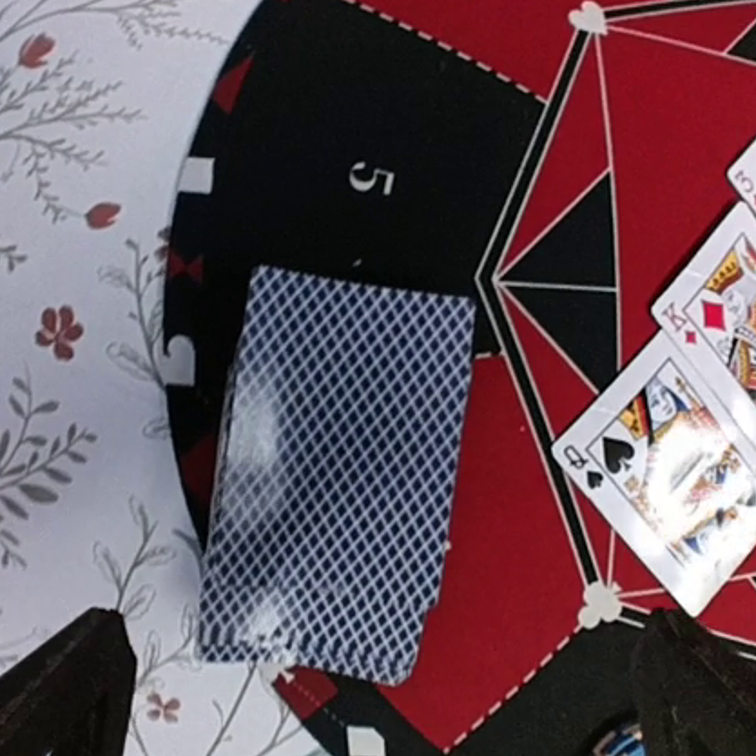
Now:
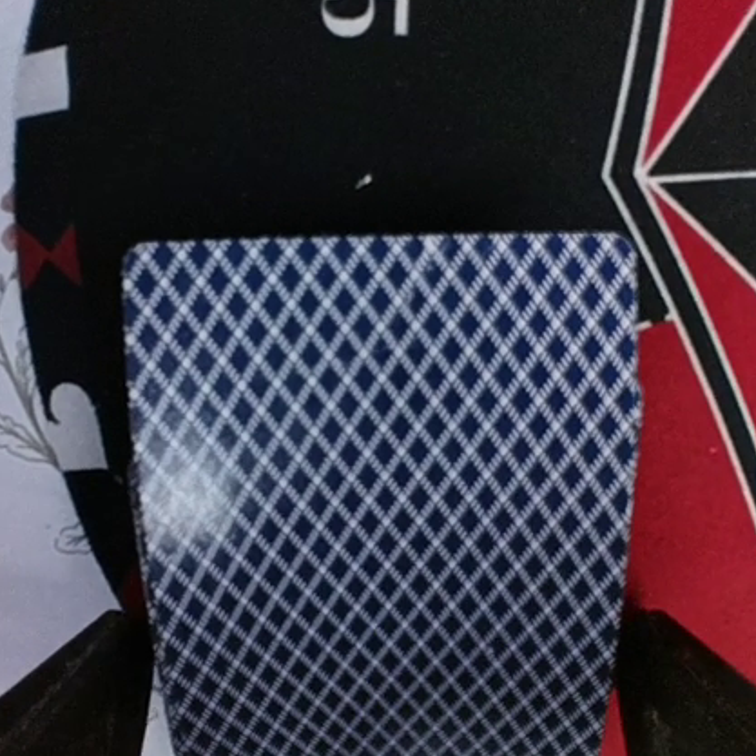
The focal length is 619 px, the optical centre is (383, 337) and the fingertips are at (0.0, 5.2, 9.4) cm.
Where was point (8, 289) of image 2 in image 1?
[153, 280]
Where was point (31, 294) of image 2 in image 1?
[169, 285]
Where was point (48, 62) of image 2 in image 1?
[202, 164]
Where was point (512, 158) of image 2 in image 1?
[430, 263]
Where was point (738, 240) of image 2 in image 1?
[549, 321]
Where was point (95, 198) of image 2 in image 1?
[218, 243]
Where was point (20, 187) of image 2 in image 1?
[174, 227]
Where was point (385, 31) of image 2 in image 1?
[379, 191]
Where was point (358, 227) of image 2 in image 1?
[354, 279]
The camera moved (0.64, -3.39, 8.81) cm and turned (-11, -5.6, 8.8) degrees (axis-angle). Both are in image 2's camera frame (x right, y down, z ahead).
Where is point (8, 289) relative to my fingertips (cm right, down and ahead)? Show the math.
Match in image 1: (153, 280)
Lens distortion: too large to triangulate
Depth ≈ 9.1 cm
Right of the camera ≈ -6.3 cm
Down from the camera ≈ -0.8 cm
Offset = (right, down, depth) − fingertips = (-6.3, -0.8, 9.1) − (0.0, 5.2, 9.4) = (-6.3, -6.0, -0.3) cm
Between the fingers? no
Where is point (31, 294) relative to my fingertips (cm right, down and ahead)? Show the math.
Match in image 1: (169, 285)
Lens distortion: too large to triangulate
Depth ≈ 8.9 cm
Right of the camera ≈ -5.7 cm
Down from the camera ≈ -0.7 cm
Offset = (right, down, depth) − fingertips = (-5.7, -0.7, 8.9) − (0.0, 5.2, 9.4) = (-5.7, -5.9, -0.5) cm
Between the fingers? no
